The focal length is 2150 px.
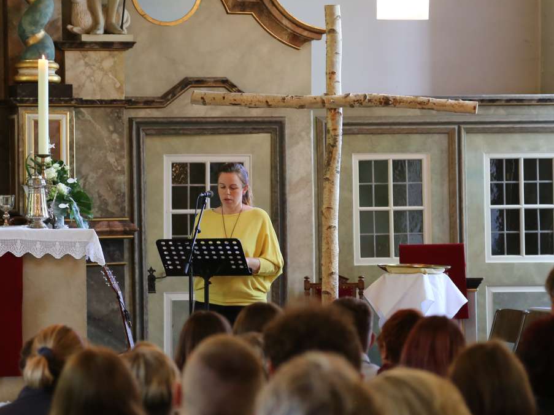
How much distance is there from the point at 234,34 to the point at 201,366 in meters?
12.6

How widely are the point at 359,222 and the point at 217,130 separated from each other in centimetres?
191

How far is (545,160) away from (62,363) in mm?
12188

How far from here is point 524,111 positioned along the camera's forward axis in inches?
727

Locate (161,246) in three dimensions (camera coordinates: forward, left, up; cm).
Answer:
(1155, 62, -21)

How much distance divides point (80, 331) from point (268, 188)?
4.76 meters

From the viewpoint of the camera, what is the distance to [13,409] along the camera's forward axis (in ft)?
22.7

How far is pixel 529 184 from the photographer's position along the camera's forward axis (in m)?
18.7

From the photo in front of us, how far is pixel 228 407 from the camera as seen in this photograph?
464 cm

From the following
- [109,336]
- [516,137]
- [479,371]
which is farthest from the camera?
[516,137]

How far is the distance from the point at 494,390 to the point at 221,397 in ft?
3.08

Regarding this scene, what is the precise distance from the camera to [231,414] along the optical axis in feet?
15.2

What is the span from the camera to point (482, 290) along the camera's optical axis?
732 inches

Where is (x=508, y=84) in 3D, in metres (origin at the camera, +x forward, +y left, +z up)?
(20.67, -2.22, 1.18)

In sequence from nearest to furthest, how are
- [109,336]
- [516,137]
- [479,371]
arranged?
[479,371] → [109,336] → [516,137]

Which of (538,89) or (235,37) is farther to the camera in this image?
(538,89)

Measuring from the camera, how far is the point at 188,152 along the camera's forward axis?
676 inches

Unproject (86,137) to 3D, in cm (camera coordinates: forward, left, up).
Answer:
(1608, 142, 53)

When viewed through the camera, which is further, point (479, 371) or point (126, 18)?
point (126, 18)

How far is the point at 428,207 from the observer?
18.5 meters

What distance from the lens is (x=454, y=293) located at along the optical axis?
14191mm

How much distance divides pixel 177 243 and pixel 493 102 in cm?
728

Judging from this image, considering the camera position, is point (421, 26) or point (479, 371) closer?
point (479, 371)
